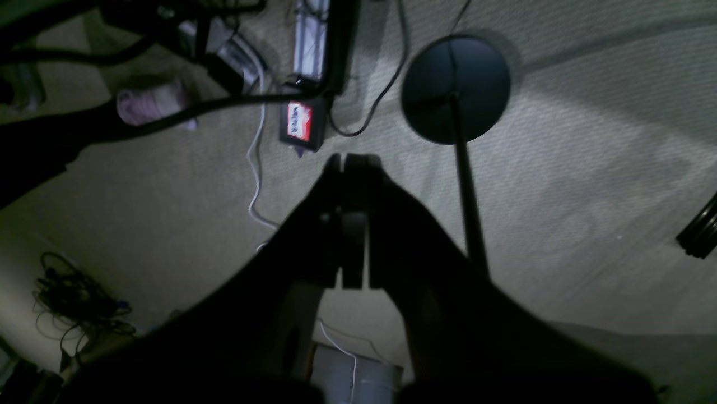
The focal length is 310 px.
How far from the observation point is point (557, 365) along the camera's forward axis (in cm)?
4.7

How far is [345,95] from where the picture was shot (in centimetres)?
36.0

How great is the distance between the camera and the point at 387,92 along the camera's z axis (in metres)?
0.348

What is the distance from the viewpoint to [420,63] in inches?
12.46
